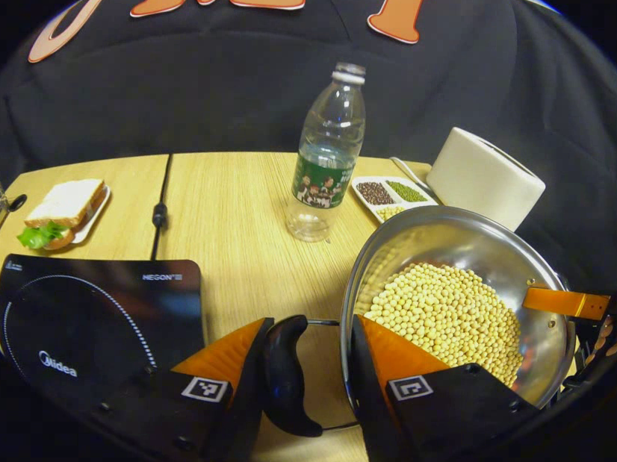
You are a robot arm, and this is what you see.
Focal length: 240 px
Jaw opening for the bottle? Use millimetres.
51
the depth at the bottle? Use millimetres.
176
